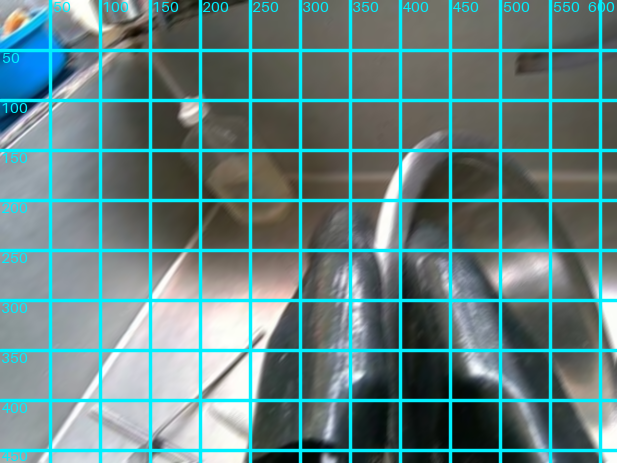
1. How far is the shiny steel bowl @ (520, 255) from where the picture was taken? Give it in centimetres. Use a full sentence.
Looking through the camera, the shiny steel bowl @ (520, 255) is about 16 cm away.
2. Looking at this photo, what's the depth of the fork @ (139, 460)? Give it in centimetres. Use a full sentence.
The depth of the fork @ (139, 460) is 40 cm.
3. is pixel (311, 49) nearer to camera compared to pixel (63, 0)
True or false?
true
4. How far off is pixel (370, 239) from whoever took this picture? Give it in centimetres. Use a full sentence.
The distance between the lens and pixel (370, 239) is 8 cm.
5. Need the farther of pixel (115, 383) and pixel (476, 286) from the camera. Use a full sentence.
Given pixel (115, 383) and pixel (476, 286), the farther one from the lens is pixel (115, 383).
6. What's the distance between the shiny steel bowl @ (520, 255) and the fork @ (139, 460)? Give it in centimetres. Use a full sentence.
The actual distance between the shiny steel bowl @ (520, 255) and the fork @ (139, 460) is close to 39 cm.
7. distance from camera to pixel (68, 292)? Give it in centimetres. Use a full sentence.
Pixel (68, 292) appears at a camera distance of 44 cm.
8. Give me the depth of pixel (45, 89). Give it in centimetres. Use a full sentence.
From where the picture was taken, pixel (45, 89) is about 44 cm away.
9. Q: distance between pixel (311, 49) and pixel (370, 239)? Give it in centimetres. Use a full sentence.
Measured point to point, pixel (311, 49) and pixel (370, 239) are 36 cm apart.
